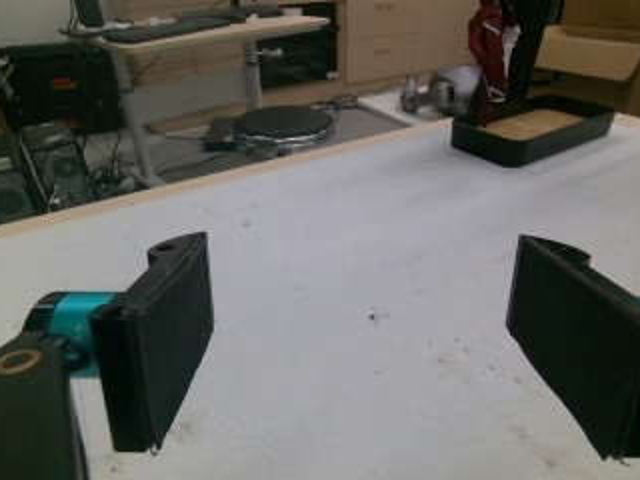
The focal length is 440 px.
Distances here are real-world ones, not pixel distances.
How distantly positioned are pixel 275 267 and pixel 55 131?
163.7 centimetres

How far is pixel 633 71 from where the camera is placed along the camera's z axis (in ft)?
5.170

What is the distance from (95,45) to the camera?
4.502 feet

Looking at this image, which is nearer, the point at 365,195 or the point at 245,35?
the point at 365,195

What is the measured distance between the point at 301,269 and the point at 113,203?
22.3 cm

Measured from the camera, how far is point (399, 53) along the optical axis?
308.2cm

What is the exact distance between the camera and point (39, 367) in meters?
0.062

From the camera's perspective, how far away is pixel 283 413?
22.2 cm

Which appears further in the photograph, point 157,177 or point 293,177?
point 157,177

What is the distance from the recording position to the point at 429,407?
0.731 ft

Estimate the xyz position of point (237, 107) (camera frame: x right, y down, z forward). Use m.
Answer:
(-0.500, -0.797, 2.601)

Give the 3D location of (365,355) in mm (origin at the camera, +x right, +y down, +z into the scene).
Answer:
(26, 67, 253)

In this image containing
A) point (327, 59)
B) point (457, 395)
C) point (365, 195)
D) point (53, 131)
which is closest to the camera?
point (457, 395)

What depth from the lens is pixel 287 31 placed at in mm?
1556

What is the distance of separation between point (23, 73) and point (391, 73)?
2.267 metres

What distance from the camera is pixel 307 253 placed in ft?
1.124

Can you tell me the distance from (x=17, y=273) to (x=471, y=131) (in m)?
0.453
